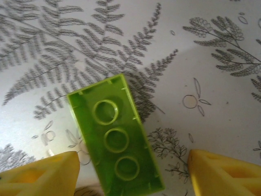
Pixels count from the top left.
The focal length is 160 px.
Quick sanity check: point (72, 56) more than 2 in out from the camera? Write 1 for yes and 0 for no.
1
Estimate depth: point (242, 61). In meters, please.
0.090 m
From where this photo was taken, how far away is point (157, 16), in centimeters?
9.1 cm
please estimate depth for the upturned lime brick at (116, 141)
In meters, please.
0.090 m
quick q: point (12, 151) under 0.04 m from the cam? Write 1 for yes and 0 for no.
0
